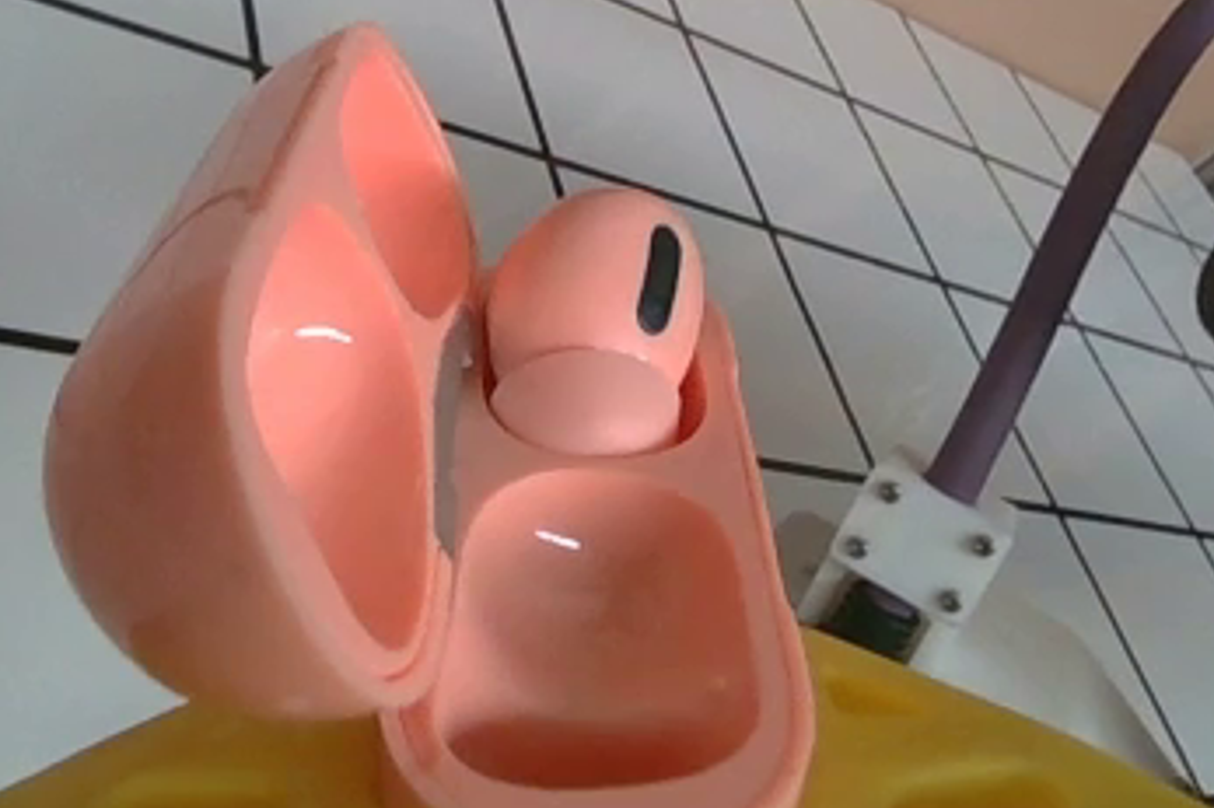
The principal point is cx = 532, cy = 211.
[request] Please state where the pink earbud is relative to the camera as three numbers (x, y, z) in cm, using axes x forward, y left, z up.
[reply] (9.1, -0.4, -0.5)
